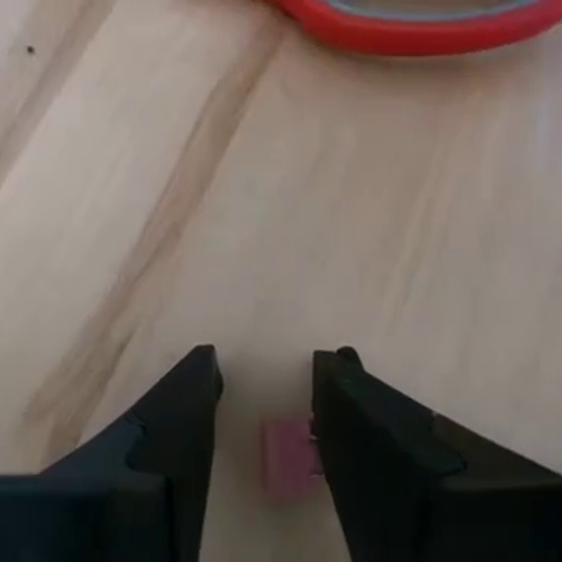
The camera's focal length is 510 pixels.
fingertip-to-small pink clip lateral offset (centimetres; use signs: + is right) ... 0.2
